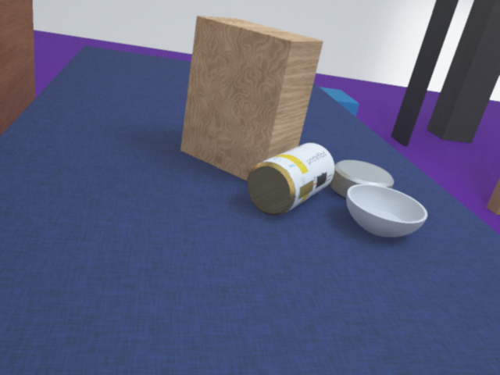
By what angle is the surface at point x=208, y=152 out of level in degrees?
90 degrees
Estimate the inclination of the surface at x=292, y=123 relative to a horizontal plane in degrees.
90 degrees
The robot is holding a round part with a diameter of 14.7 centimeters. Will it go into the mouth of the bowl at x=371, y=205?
No
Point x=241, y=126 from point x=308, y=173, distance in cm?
11.8 centimeters
